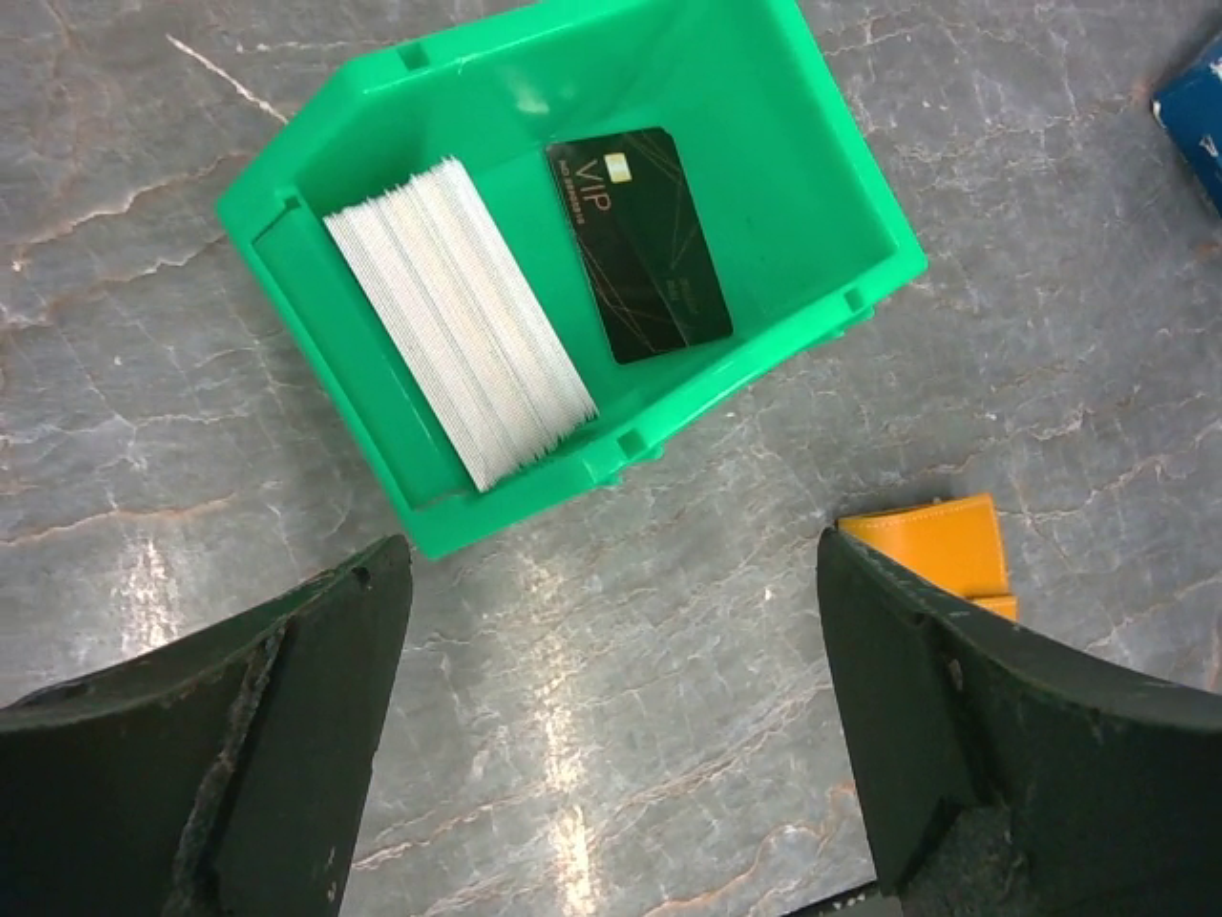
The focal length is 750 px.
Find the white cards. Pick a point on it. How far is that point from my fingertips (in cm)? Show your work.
Where the fingertips would meet: pixel (612, 559), depth ~ 14.9 cm
White cards: pixel (459, 316), depth ~ 20.6 cm
Ahead = object depth - fingertip depth = 20.6 - 14.9 = 5.7 cm
Right of the fingertips ~ -4.3 cm
Down from the fingertips ~ -5.9 cm
Total distance = sqrt(ahead**2 + right**2 + down**2) = sqrt(5.7**2 + (-4.3)**2 + (-5.9)**2) = 9.3 cm
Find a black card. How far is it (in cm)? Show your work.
Position in the image: (636, 243)
Edges: (606, 136), (675, 350)
Apparent size = sqrt((675 - 606)**2 + (350 - 136)**2) = 225 px
True size ~ 8.7 cm
Depth = focal length * true size / apparent size = 750 * 8.7 / 225 = 29.0 cm
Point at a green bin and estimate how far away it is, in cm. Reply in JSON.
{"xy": [841, 211], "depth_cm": 24.6}
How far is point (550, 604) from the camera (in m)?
0.267
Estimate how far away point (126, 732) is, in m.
0.064
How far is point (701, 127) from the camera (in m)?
0.279
